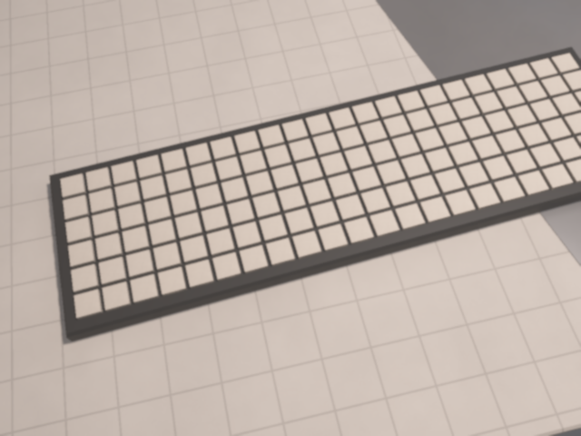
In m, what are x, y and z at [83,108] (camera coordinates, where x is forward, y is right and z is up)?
(0.480, -0.173, 0.091)

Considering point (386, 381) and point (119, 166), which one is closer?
point (386, 381)

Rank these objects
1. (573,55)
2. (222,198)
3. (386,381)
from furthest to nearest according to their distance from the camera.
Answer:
(573,55) > (222,198) > (386,381)

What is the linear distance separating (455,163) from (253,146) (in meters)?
0.151

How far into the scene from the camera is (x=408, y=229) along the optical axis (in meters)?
0.405

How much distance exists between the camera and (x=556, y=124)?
0.439m

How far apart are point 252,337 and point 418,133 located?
0.642ft

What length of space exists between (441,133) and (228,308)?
207mm

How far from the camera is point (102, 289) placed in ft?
1.279

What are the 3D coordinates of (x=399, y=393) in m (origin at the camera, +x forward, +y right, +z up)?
(0.368, 0.070, -0.112)

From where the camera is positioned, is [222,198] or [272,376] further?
[222,198]

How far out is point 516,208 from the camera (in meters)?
0.410

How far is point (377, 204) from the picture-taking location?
1.348ft

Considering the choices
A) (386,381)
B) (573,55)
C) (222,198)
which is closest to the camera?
(386,381)

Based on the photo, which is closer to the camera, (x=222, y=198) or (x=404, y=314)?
(x=404, y=314)

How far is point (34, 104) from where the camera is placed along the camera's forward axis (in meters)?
0.483

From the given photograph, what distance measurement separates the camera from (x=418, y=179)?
0.420 meters

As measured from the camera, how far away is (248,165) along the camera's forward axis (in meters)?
0.429

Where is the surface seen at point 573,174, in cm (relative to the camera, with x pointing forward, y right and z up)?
(41.8, 20.5, 3.1)

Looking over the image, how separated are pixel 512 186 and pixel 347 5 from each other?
23.1 cm

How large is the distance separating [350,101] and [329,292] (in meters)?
0.157

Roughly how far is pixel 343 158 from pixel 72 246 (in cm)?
20.5

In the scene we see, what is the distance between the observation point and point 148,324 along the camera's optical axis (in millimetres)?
393
